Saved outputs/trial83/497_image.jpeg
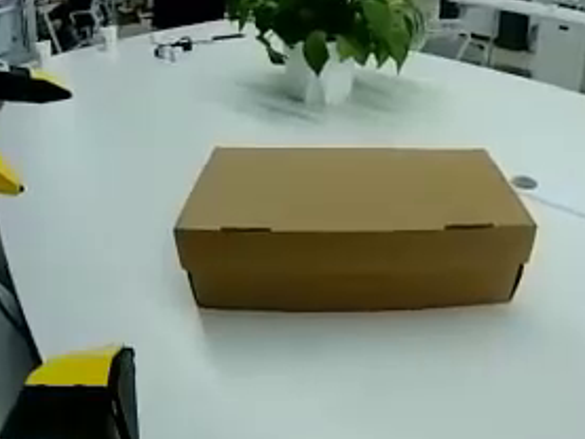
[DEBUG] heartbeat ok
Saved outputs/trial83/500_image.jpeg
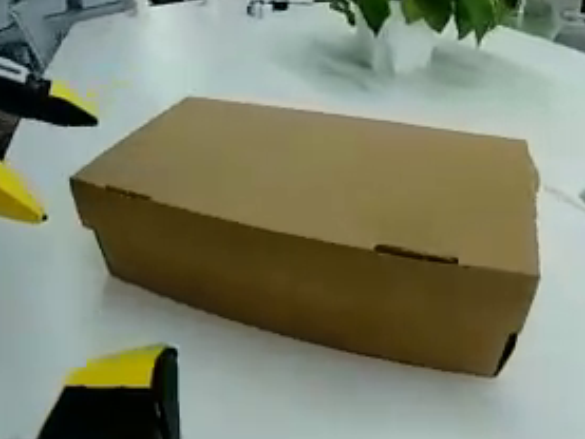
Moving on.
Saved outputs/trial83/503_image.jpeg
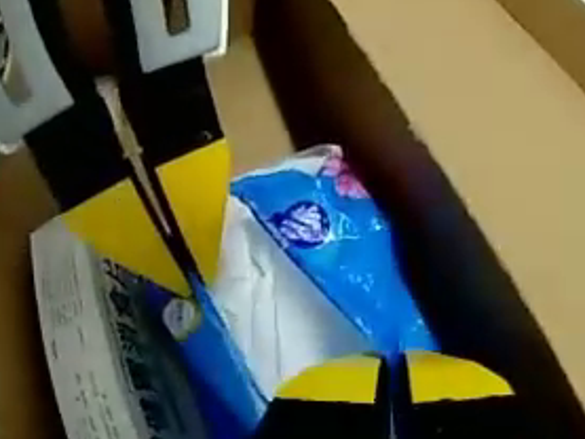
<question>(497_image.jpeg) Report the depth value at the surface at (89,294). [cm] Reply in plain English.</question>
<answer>The camera is 42.1cm from the surface at (89,294).</answer>
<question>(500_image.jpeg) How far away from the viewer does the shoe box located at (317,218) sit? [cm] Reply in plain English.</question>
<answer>23.3cm, roughly.</answer>
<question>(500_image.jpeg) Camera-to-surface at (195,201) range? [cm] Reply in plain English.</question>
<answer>I'd estimate 25.2cm.</answer>
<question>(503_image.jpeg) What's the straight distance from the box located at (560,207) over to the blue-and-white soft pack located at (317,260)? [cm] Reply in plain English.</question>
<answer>approx 7.8cm</answer>
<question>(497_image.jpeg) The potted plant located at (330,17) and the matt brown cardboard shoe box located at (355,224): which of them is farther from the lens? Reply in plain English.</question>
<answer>The potted plant is more distant.</answer>
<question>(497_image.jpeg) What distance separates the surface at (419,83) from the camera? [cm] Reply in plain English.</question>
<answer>Approximately 96.8cm.</answer>
